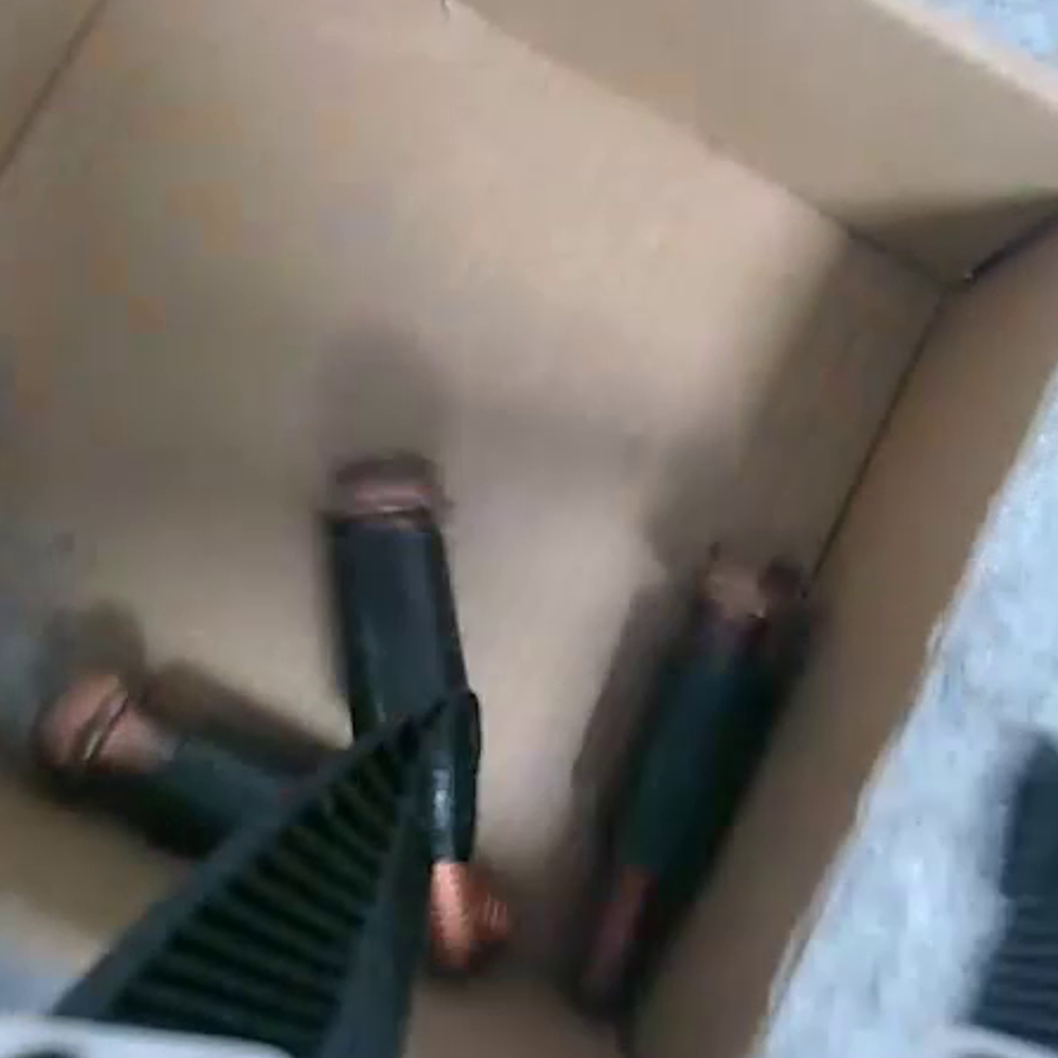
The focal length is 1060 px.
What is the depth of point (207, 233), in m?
0.180
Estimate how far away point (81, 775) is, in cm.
16.2
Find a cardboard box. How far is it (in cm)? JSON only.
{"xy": [704, 249], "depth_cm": 18.9}
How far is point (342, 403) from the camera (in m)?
0.179
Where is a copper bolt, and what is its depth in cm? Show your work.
Location: (467, 914)
Endpoints: (469, 865), (469, 971)
Span in the image = 971 − 865 = 106 px
Actual span ≈ 1.6 cm
Distance = focal length × actual span / span in the image = 1060 × 1.6 / 106 = 16.0 cm
